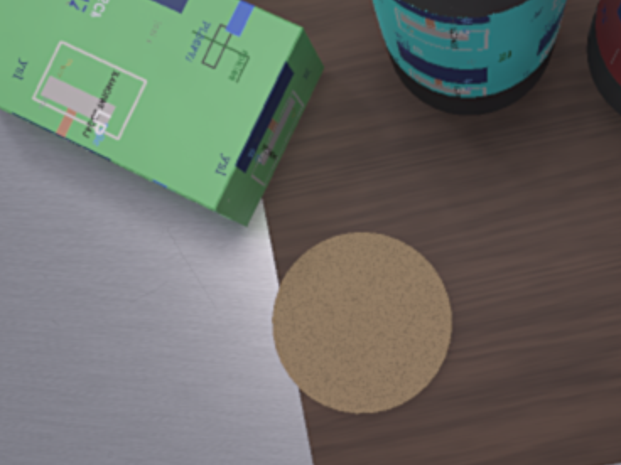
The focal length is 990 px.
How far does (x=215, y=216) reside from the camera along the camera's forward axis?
1.747ft

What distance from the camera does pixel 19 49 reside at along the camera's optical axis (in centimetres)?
48.5

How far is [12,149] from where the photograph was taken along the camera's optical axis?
556 mm

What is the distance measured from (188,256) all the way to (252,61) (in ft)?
0.395

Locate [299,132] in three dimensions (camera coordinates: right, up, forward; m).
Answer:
(-0.006, 0.053, 0.527)

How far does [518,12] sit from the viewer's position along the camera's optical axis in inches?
14.41

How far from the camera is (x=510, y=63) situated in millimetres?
430

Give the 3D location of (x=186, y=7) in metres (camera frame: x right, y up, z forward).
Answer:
(-0.058, 0.105, 0.474)

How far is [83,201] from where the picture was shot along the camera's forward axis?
54.5 cm

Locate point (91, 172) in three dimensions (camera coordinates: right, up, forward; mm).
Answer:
(-118, 32, 546)

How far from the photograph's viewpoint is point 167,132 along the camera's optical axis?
0.469 m

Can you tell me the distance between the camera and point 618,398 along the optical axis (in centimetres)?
48.5

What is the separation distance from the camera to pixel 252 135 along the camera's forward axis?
46.4cm
